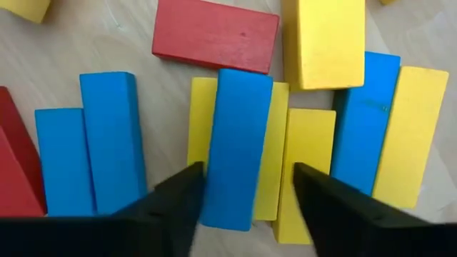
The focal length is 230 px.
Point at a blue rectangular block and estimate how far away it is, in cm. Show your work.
Position in the image: (61, 130)
Edges: (42, 165), (88, 159)
Span in pixels = sqrt((88 - 42)^2 + (165 - 159)^2) = 46 px
Real span ≈ 2.5 cm
Distance = focal length * real span / span in pixels = 230 * 2.5 / 46 = 12.5 cm
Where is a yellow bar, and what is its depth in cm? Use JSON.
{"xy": [310, 122], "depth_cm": 12.2}
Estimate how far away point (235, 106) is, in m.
0.105
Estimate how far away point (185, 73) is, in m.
0.133
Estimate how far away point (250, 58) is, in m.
0.119
